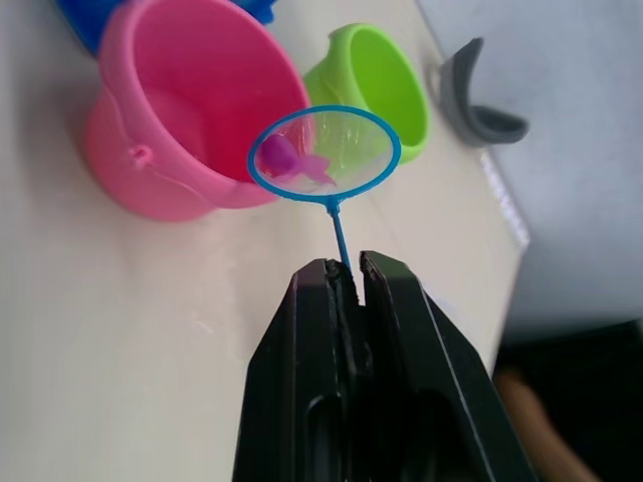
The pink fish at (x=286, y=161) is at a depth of nineteen centimetres.
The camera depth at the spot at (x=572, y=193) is sixty-seven centimetres.
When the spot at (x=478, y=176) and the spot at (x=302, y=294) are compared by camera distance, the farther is the spot at (x=478, y=176).
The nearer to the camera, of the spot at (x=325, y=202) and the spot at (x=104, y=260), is the spot at (x=325, y=202).
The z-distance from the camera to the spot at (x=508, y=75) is sixty centimetres.
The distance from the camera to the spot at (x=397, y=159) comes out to eighteen centimetres.
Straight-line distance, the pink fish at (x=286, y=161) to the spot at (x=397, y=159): five centimetres.
